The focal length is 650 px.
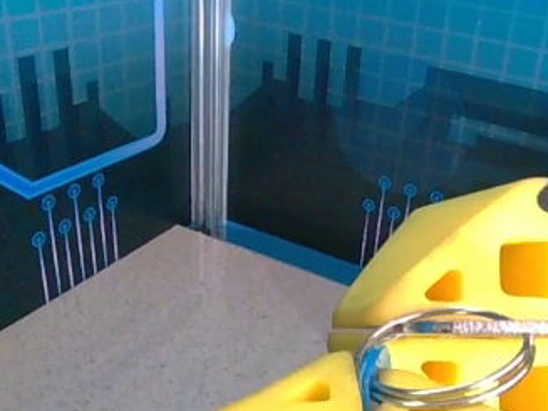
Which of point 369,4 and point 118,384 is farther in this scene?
point 369,4

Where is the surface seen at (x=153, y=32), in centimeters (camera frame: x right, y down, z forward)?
(-14.9, -21.6, 82.7)

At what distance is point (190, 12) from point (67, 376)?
1.530 feet

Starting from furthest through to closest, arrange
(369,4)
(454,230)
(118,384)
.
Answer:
(369,4), (118,384), (454,230)

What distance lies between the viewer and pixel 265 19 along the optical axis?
0.850 meters

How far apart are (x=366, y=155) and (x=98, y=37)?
1.157ft

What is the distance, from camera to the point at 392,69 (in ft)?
2.550

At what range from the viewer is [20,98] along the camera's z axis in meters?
0.702

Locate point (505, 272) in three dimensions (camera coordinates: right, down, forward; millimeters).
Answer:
(40, 12, 109)

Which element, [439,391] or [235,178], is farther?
[235,178]

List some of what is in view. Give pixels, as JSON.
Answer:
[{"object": "keyring", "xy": [465, 393]}]

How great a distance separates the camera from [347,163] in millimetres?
868

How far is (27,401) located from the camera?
0.676 metres

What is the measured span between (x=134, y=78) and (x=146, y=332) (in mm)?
306

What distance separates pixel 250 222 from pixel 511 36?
0.484 m

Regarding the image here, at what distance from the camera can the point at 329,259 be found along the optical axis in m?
0.938

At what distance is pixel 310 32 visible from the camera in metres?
0.821

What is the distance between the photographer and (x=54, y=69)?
2.378 ft
